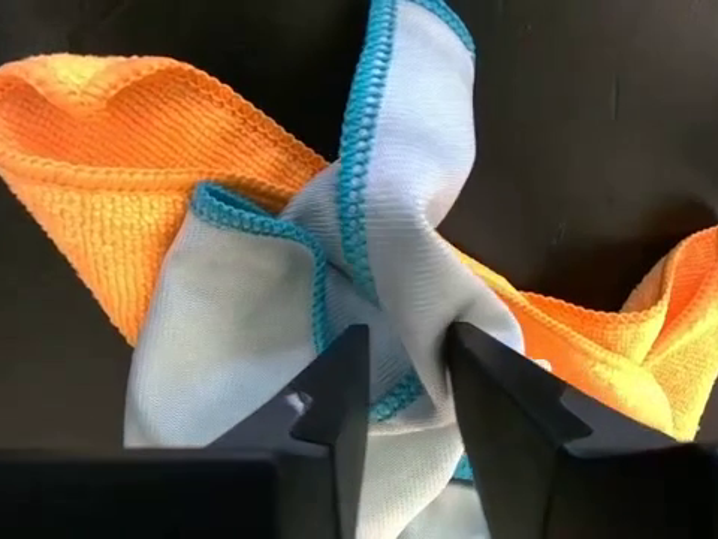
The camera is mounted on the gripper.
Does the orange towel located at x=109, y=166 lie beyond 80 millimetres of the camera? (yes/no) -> yes
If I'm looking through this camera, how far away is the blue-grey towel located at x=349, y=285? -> I'd estimate 113 millimetres.
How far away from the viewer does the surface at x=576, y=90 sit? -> 149 millimetres from the camera.
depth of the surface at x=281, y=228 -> It's 112 millimetres away.
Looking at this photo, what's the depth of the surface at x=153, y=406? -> Its depth is about 115 millimetres.
